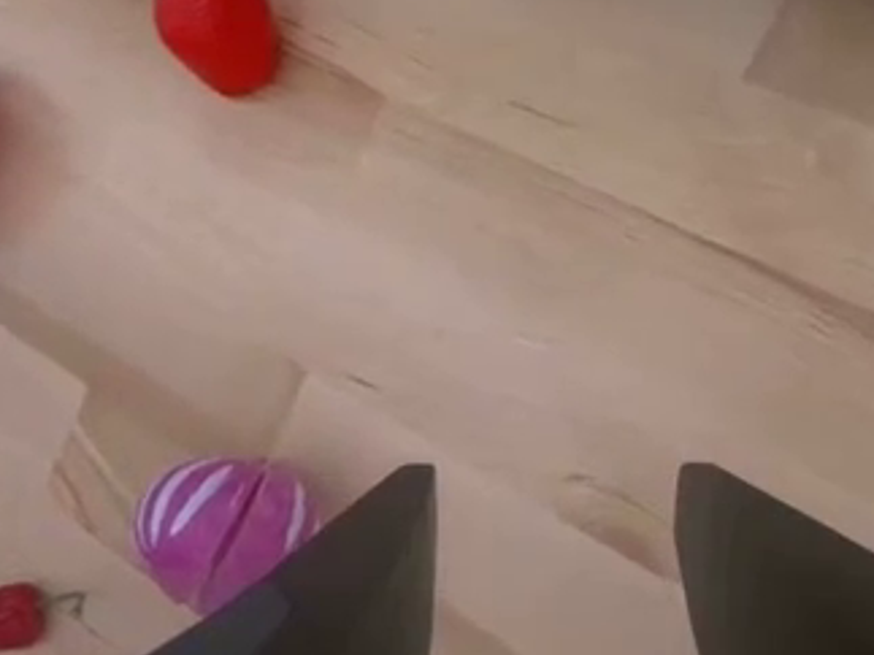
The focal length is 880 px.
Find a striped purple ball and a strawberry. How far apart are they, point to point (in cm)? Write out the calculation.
Striped purple ball: pixel (225, 515), depth: about 25.0 cm
Strawberry: pixel (212, 6), depth: about 27.9 cm
Gap across the image: about 15.7 cm
Depth gap = 27.9 - 25.0 = 2.9 cm
Distance = sqrt(gap across the image^2 + depth gap^2) = sqrt(15.7^2 + 2.9^2) = 16.0 cm
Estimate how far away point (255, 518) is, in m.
0.25
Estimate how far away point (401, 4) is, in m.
0.29
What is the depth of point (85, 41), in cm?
33.3
